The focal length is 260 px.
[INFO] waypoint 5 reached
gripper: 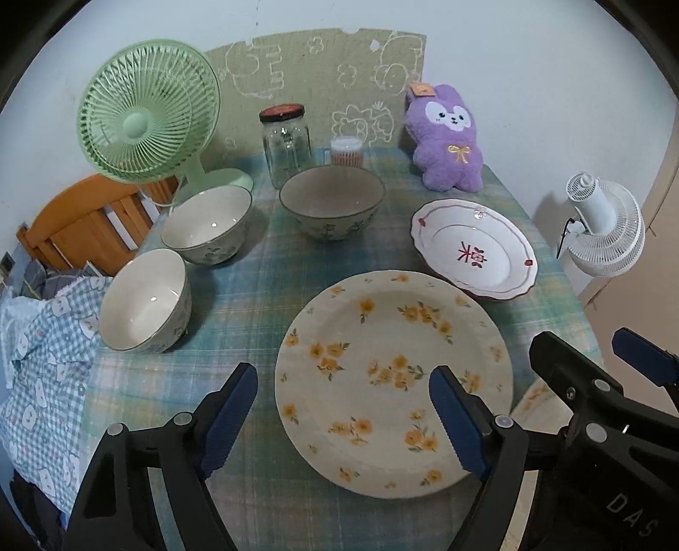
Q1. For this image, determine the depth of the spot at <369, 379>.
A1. approximately 22 cm

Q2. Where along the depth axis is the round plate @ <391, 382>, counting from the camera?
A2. approximately 22 cm

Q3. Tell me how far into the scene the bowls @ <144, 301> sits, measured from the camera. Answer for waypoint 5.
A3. approximately 24 cm

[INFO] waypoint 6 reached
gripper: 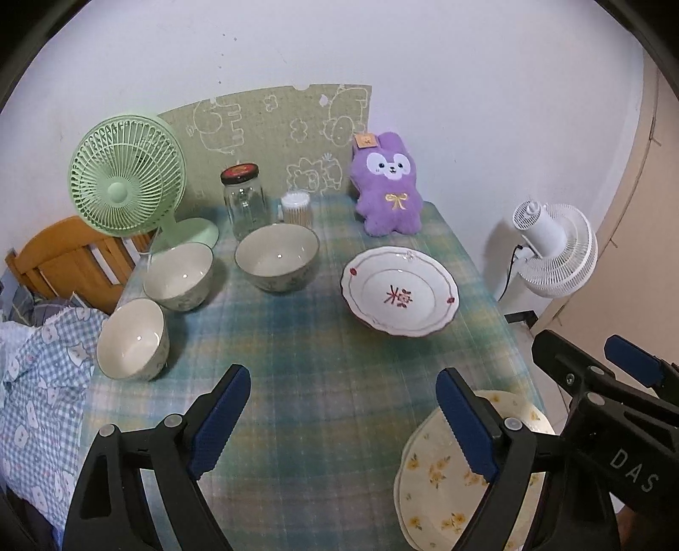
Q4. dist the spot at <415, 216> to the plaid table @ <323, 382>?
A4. approximately 36 cm

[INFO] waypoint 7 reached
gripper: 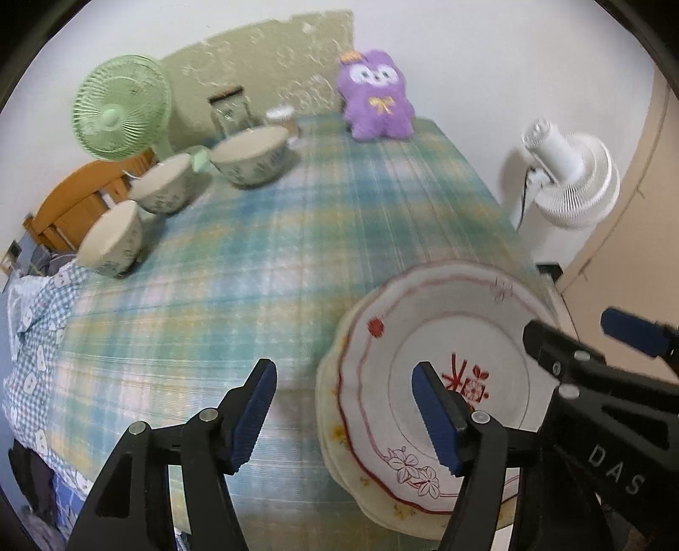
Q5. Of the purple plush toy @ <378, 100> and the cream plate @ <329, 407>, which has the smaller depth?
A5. the cream plate

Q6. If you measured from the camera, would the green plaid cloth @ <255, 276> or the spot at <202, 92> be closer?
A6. the green plaid cloth @ <255, 276>

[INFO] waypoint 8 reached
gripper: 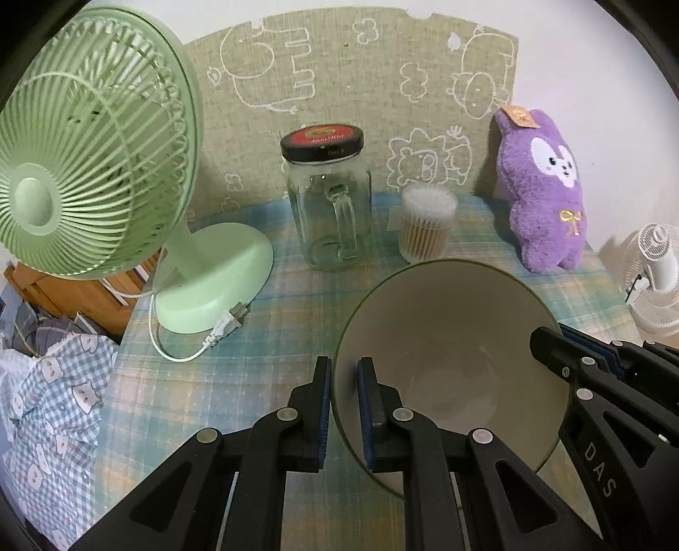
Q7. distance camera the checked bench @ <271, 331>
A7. approximately 24 cm

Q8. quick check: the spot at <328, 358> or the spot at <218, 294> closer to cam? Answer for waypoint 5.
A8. the spot at <328, 358>

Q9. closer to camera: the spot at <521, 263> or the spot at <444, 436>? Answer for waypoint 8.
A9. the spot at <444, 436>

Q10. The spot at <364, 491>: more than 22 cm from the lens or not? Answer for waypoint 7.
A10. nope

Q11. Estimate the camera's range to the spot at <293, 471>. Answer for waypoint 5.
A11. approximately 18 cm

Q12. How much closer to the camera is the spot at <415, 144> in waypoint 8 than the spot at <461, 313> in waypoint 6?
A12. 9 cm

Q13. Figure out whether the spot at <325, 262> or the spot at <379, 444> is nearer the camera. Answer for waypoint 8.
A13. the spot at <379, 444>

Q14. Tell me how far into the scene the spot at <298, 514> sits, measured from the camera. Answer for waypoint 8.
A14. approximately 14 cm

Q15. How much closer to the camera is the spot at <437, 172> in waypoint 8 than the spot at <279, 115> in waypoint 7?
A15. 6 cm

